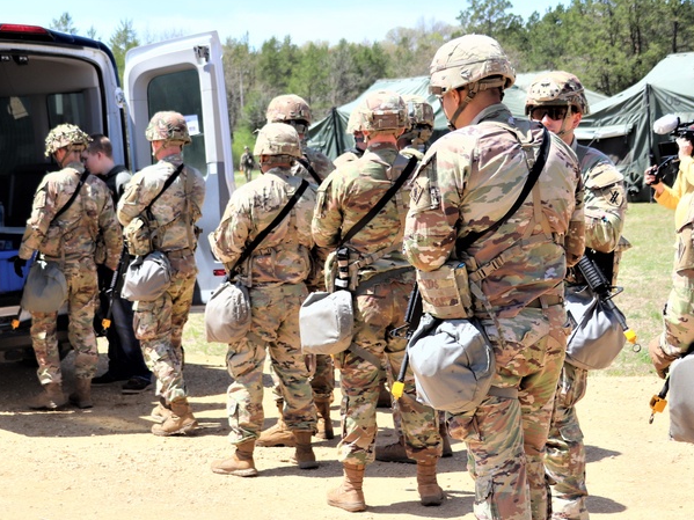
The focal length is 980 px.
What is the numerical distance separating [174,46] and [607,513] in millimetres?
4529

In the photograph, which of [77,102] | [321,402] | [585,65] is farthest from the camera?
[585,65]

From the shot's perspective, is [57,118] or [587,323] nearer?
[587,323]

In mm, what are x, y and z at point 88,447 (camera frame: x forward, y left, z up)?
(5897, 1581, -1149)

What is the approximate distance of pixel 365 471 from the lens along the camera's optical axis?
5.58m

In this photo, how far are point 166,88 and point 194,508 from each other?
3781 mm

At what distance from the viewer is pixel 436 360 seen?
327 centimetres

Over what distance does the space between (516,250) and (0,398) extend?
16.1ft

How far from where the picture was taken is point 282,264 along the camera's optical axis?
5429 millimetres

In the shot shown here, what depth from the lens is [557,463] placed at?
164 inches

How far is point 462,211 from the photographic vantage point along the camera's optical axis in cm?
333

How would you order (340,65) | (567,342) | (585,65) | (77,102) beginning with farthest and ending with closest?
(340,65) → (585,65) → (77,102) → (567,342)

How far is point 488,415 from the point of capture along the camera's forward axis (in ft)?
11.1

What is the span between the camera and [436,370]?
3265 millimetres

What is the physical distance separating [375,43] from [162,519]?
54660 millimetres

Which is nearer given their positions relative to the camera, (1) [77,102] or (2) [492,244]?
(2) [492,244]

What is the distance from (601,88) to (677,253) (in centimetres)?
3511

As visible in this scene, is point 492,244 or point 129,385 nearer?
point 492,244

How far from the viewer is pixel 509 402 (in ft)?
11.2

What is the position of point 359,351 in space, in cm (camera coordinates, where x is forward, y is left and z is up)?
(488, -6, -45)

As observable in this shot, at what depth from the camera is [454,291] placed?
10.9 ft

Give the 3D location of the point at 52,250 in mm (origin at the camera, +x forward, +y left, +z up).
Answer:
(6473, 1982, 63)

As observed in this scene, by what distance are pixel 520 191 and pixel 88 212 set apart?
4.04 metres
